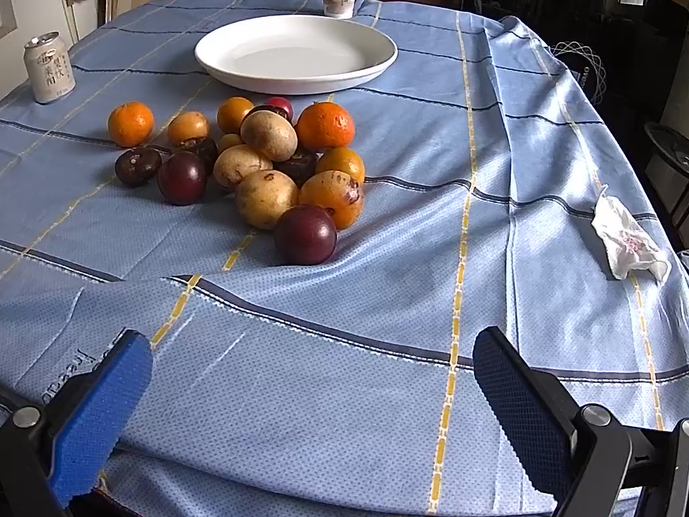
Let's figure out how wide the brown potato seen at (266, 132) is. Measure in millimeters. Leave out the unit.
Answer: 31
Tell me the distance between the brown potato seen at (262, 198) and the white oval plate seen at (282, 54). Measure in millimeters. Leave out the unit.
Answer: 326
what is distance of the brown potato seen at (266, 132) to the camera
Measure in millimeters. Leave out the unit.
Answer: 283
